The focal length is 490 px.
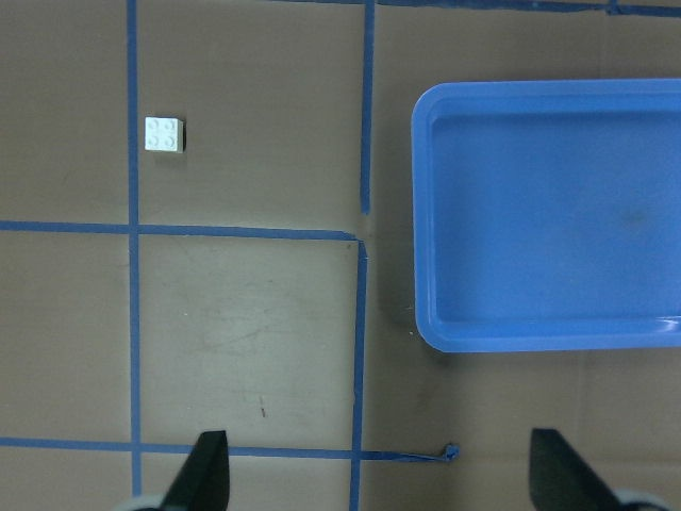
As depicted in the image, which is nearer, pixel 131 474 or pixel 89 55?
pixel 89 55

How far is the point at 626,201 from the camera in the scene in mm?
514

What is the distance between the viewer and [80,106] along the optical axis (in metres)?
0.508

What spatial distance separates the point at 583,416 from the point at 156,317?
1.552 feet

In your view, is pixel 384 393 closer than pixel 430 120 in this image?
No

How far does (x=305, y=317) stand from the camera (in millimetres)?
527

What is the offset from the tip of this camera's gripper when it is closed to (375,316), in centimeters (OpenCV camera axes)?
(2.2, 0.6, 36.7)

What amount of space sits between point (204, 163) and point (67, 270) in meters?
0.186

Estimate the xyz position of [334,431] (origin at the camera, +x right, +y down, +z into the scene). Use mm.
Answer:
(-9, 190, 538)

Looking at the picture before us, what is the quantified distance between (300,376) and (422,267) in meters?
0.177

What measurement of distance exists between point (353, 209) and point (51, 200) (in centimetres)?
31.7

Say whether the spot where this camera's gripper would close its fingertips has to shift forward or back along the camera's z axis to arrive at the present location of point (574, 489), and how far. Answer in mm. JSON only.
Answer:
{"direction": "back", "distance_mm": 43}

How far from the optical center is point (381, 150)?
1.678 feet

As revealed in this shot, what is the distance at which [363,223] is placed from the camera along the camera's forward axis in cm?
51.8

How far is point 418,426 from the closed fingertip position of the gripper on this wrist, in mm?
404

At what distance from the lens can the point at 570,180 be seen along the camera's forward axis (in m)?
0.512

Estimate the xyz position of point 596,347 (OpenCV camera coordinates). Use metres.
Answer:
(0.257, 0.091, 0.500)

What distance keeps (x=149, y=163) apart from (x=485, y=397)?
17.12 inches

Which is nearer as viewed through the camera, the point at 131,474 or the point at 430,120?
the point at 430,120

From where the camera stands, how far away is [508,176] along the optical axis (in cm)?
51.2

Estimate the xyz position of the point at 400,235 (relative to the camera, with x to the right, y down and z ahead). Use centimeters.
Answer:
(6.0, -2.3, 51.9)

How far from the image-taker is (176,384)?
534 mm

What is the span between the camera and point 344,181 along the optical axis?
1.688 ft

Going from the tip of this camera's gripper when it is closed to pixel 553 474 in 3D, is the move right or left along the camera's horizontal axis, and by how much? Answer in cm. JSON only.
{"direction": "right", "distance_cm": 4.3}

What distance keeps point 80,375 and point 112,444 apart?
0.275 feet
